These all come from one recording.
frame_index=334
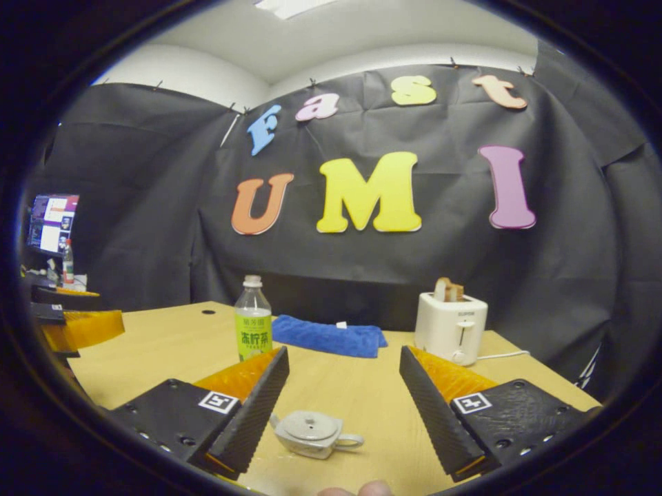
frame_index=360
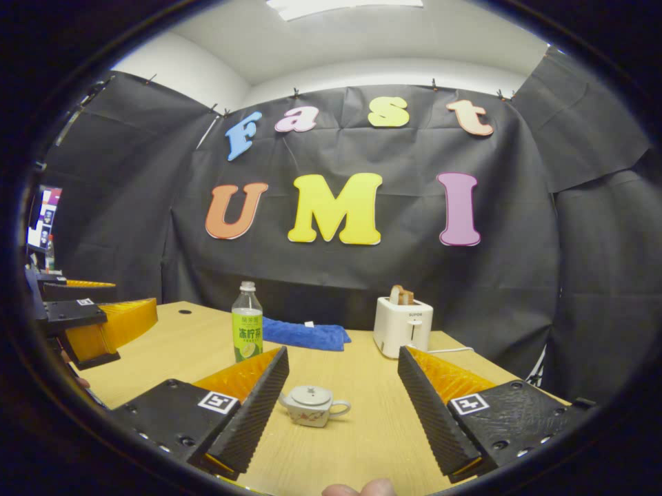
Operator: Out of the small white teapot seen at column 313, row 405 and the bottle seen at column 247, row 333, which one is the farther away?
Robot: the bottle
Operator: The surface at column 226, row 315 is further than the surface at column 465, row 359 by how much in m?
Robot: 0.391 m
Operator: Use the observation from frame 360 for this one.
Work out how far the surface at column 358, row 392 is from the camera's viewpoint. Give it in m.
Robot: 0.348 m
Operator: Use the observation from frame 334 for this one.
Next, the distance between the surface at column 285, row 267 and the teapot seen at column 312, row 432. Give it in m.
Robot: 0.772 m
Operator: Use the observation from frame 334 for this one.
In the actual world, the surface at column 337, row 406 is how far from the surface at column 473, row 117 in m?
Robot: 1.078 m
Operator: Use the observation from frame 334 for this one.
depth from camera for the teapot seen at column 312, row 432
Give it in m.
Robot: 0.135 m
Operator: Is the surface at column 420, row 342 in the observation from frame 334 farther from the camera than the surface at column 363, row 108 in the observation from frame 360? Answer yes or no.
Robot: no
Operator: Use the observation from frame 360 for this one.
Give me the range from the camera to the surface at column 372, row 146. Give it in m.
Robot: 0.919 m
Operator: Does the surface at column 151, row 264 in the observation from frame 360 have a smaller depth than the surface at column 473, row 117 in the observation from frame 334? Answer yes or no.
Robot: no
